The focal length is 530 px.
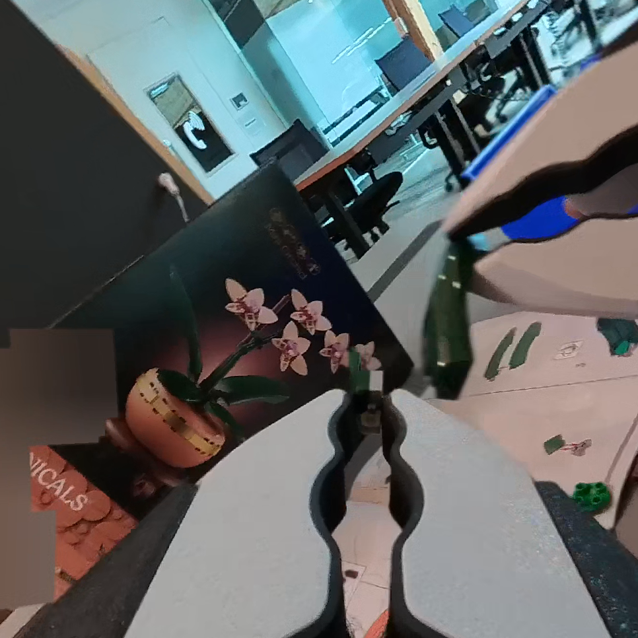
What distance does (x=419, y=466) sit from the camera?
0.093 meters

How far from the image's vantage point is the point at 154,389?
31.0 cm

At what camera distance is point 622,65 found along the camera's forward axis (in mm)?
141

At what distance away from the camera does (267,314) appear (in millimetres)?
366

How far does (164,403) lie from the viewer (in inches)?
12.26

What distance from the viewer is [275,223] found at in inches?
15.27

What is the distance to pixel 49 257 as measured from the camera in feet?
1.375

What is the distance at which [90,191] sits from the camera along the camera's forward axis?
452 millimetres

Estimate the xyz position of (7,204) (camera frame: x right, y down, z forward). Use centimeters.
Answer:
(-21.6, -6.9, 42.3)

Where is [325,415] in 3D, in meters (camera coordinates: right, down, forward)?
(0.002, 0.022, 0.112)

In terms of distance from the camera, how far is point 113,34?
529.4 cm
